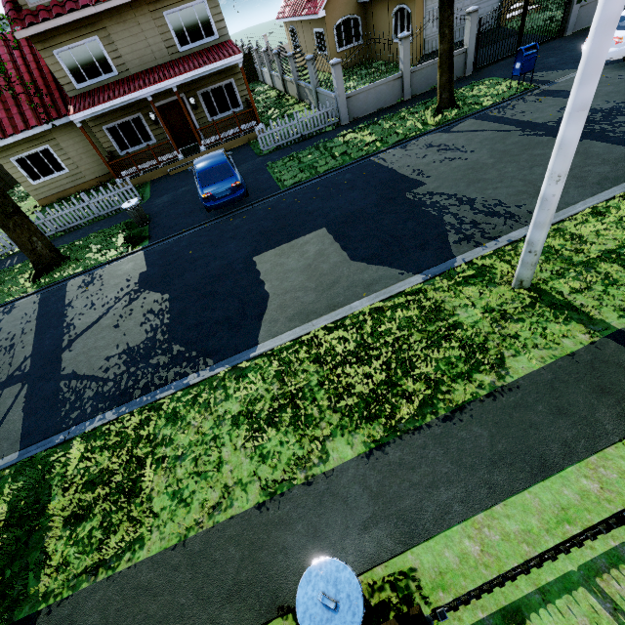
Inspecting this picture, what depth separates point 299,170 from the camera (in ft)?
41.8

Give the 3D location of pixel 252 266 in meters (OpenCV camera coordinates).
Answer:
(-1.73, -1.34, 9.00)

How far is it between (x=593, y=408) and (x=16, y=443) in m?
10.6

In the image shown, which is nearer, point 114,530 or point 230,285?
point 114,530

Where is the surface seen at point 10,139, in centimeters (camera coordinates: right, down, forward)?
(-1453, -833, 1502)

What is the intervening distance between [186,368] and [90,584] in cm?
365

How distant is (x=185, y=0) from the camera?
13805mm

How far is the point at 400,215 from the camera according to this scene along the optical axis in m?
8.94

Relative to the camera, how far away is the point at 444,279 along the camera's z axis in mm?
6797

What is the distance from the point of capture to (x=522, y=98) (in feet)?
40.8

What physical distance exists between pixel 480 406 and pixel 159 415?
5.85 m

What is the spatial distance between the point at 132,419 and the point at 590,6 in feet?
86.4

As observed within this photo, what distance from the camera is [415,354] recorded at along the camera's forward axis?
5.71 m

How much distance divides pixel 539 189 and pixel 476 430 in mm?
7093

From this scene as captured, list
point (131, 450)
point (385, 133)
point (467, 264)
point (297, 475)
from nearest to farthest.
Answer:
point (297, 475), point (131, 450), point (467, 264), point (385, 133)

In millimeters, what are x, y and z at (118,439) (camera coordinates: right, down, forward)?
(-3768, 2477, 6074)

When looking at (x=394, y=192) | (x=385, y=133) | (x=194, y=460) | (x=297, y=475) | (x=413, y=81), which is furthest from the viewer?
(x=413, y=81)

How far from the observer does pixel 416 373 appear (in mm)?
5438

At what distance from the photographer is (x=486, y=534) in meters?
3.77

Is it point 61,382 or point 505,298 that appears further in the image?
point 61,382

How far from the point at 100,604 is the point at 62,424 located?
12.6 ft

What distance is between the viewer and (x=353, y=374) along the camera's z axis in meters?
5.66

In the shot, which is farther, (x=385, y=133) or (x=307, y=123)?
(x=307, y=123)
